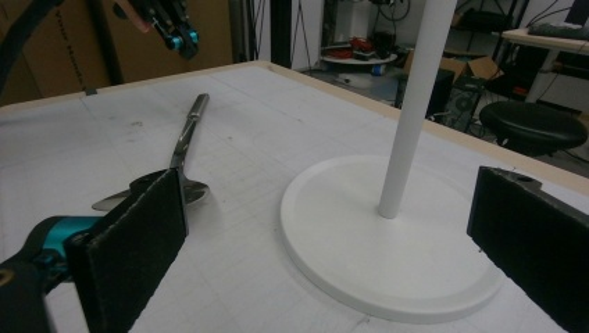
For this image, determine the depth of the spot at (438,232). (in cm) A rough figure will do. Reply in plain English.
The depth at the spot at (438,232) is 27 centimetres.
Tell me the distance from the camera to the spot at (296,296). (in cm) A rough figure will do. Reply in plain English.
In this image, the depth of the spot at (296,296) is roughly 23 centimetres.
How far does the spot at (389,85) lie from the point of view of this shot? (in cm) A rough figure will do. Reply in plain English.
The camera's distance to the spot at (389,85) comes out to 271 centimetres.
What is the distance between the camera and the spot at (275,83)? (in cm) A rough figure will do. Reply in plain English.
The spot at (275,83) has a depth from the camera of 64 centimetres.
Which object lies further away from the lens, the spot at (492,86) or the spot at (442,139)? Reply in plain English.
When the spot at (492,86) and the spot at (442,139) are compared by camera distance, the farther is the spot at (492,86).
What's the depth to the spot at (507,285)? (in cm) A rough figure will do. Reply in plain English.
The depth of the spot at (507,285) is 23 centimetres.
